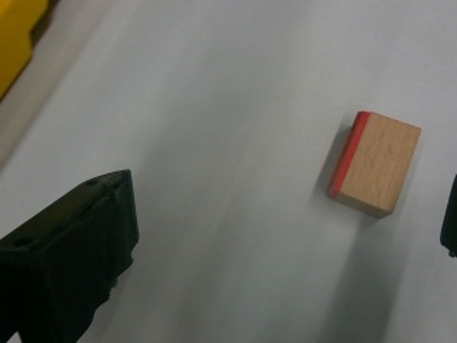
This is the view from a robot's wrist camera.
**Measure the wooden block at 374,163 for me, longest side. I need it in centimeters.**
4cm

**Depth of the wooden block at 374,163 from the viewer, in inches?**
5in

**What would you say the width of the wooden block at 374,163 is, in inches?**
1in

